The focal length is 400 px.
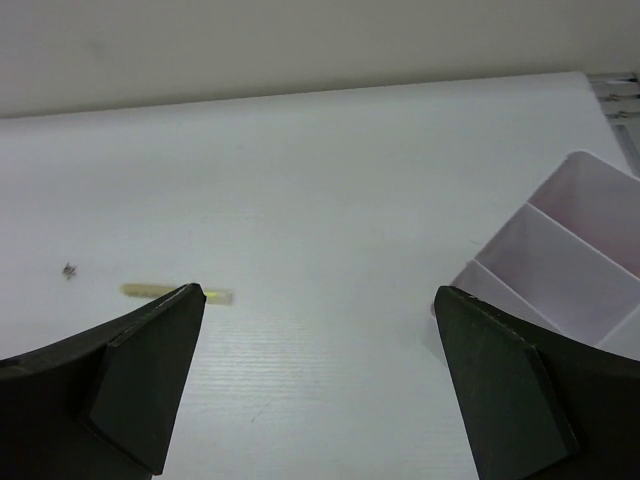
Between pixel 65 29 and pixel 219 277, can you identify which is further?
pixel 65 29

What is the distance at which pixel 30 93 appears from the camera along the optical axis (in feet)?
1.82

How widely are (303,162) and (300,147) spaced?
25mm

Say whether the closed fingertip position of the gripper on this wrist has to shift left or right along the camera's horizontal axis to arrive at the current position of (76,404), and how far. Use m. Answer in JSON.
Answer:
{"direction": "left", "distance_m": 0.046}

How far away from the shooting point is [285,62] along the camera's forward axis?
50.4cm

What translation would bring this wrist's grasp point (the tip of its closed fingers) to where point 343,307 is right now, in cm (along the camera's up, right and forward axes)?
(-4.5, 2.5, 22.5)

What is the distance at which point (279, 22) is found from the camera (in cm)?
45.7

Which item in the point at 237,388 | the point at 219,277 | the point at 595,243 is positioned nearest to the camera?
the point at 595,243

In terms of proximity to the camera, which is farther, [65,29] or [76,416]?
[65,29]

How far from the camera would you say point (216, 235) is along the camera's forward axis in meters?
0.43

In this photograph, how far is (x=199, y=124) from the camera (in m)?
0.53

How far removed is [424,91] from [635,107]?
0.25 meters

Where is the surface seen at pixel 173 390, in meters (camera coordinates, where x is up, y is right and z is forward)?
(-0.047, -0.045, 0.122)

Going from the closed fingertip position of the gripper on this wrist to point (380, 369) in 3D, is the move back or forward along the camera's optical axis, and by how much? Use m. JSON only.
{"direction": "forward", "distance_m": 0.193}

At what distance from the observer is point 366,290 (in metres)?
0.38

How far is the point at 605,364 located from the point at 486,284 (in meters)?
0.23

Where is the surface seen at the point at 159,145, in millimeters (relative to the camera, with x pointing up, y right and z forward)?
(122, -207, 516)

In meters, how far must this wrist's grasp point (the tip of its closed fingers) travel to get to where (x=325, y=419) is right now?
0.22

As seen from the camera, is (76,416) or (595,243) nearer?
(76,416)

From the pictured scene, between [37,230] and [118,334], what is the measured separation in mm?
472

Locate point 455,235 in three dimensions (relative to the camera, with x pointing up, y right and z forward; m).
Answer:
(0.003, 0.141, 0.398)

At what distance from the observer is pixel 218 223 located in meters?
0.44

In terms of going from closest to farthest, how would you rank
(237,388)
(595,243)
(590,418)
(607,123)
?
(590,418) < (595,243) < (237,388) < (607,123)

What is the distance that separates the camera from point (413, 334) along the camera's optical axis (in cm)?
35.4

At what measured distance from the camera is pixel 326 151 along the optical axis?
1.561 feet

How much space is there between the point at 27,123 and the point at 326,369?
22.37 inches

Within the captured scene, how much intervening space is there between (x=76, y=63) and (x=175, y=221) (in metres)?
0.27
